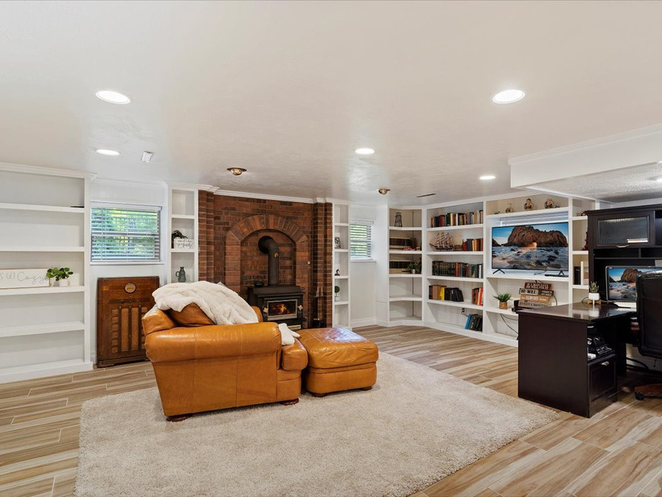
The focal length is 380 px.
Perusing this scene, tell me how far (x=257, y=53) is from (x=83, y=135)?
2.04m

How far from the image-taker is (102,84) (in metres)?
2.10

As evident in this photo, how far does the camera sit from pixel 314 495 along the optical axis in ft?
6.64

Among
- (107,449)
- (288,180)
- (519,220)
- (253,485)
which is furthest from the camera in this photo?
(519,220)

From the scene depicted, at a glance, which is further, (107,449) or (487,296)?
(487,296)

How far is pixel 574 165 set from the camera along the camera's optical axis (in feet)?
10.1

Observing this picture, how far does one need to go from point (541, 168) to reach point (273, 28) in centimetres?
275

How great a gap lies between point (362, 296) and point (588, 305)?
3.72 metres

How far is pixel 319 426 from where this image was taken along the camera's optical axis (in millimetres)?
2842

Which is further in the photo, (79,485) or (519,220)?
(519,220)

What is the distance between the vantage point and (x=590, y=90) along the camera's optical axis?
2.02 metres

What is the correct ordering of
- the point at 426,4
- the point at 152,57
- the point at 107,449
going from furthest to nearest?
the point at 107,449
the point at 152,57
the point at 426,4

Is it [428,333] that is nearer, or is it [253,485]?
[253,485]

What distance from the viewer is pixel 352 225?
22.8 ft

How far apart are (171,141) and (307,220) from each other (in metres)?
3.26

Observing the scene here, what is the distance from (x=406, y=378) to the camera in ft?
13.0

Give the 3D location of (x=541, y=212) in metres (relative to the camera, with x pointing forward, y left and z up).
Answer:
(5.17, -2.92, 0.49)

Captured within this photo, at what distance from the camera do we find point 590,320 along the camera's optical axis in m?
3.01

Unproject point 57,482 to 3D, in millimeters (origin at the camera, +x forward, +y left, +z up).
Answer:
(2246, 1560, -1335)

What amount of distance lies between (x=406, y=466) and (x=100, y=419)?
93.2 inches

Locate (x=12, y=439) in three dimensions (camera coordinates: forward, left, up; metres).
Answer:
(2.79, 2.25, -1.35)

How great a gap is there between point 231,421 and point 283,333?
2.79 feet

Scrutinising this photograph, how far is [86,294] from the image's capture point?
4435 millimetres
